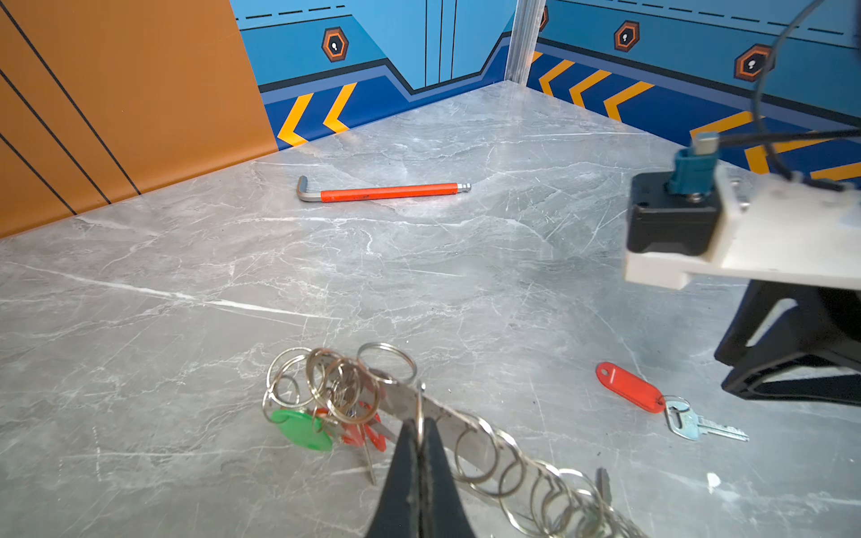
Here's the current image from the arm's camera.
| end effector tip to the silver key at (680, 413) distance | 244 millimetres. |
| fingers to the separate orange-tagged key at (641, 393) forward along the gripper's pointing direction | 103 millimetres. |
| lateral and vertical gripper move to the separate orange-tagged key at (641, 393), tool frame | Right by 174 millimetres, down by 101 millimetres. |
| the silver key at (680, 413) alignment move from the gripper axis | Right by 198 millimetres, down by 109 millimetres. |
